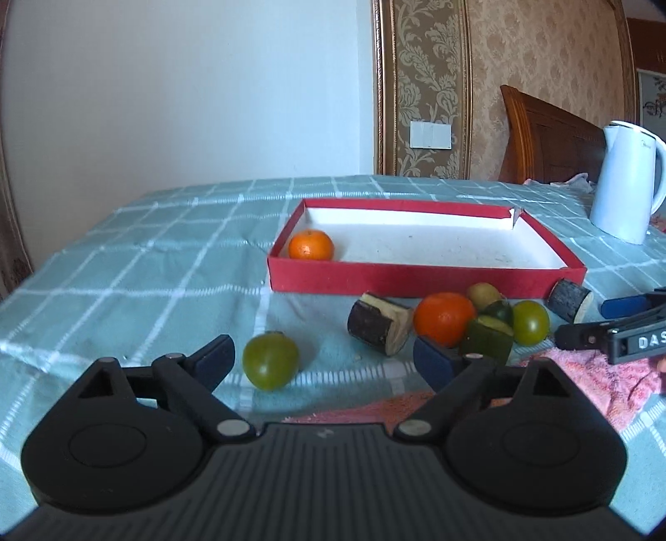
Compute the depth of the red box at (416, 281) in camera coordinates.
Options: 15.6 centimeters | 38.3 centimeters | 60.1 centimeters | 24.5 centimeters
24.5 centimeters

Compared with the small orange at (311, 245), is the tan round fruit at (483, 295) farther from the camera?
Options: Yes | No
No

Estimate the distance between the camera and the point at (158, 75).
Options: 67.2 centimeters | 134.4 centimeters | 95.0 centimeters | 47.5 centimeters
67.2 centimeters

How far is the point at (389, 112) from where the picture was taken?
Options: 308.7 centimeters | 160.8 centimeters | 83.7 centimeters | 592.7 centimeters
83.7 centimeters

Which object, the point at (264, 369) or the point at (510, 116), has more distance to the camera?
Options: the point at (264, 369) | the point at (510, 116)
the point at (510, 116)

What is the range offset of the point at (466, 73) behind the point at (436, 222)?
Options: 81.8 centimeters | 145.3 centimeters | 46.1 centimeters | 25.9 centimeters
46.1 centimeters

